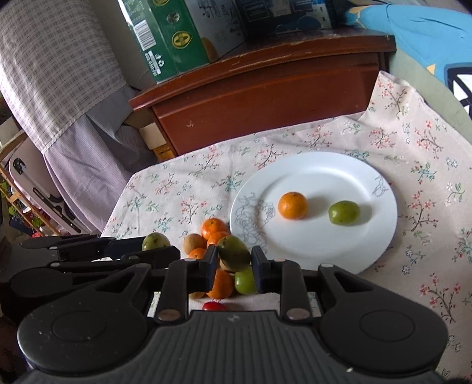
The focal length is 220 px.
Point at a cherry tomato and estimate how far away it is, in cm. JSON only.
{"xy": [210, 305], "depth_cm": 19.8}
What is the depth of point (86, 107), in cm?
46.8
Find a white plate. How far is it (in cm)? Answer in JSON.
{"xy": [328, 177], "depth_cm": 28.2}
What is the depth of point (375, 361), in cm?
3.3
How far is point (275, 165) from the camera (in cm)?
32.2
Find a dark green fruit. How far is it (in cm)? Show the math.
Position in the image: (235, 255)
Edges: (224, 237), (243, 269)
Apparent size = √((243 - 224)² + (269 - 237)²) = 37 px
Actual size ≈ 2.5 cm
Depth = focal length × actual size / apparent size = 220 × 2.5 / 37 = 14.9 cm
